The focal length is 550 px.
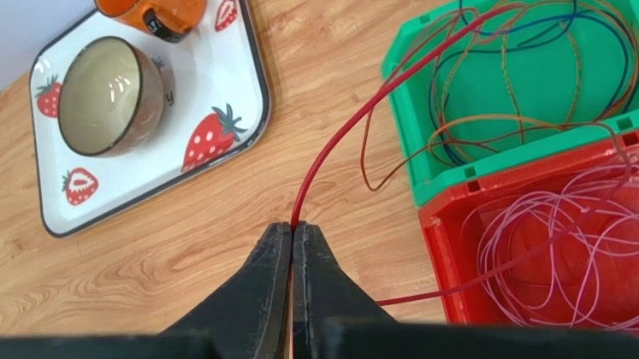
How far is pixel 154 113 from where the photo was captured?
56.3 centimetres

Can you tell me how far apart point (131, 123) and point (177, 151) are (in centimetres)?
6.7

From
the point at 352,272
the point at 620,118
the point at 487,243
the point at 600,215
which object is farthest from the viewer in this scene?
the point at 352,272

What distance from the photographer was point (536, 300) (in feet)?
1.28

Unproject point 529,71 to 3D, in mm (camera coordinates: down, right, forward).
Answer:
(-81, 157, 418)

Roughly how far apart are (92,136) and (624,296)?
513 millimetres

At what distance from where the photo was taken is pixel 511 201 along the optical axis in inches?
15.51

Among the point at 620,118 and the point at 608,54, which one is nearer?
the point at 620,118

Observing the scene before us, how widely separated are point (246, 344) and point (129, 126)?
19.68 inches

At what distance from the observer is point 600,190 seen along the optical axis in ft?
1.25

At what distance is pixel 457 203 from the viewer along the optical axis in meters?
0.36

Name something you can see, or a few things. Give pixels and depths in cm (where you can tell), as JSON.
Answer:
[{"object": "strawberry-print tray", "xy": [227, 108], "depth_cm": 55.8}, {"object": "red cable", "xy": [334, 141]}]

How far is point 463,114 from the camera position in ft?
1.44

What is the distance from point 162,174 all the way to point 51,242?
0.21 meters

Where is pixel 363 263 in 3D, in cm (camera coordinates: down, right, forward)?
(7.0, 3.7, 46.6)

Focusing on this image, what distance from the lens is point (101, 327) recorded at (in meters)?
0.61

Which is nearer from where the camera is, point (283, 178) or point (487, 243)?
point (487, 243)

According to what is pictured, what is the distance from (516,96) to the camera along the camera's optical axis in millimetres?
420
